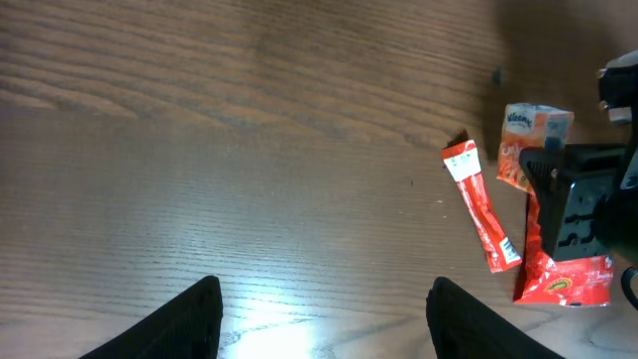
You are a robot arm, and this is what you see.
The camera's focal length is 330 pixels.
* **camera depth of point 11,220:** 26.8 cm
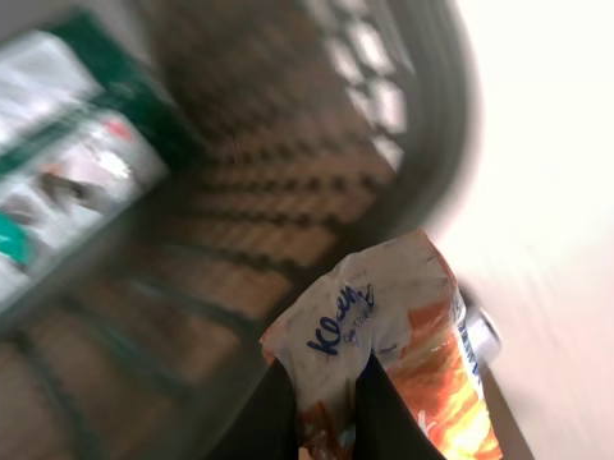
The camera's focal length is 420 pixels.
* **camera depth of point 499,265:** 60.6 cm
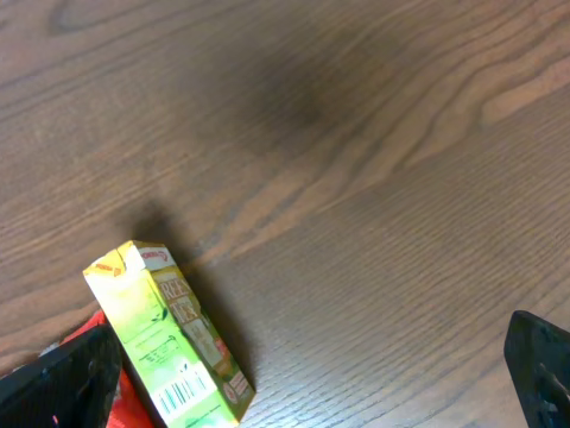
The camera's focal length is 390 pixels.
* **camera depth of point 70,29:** 34.6 cm
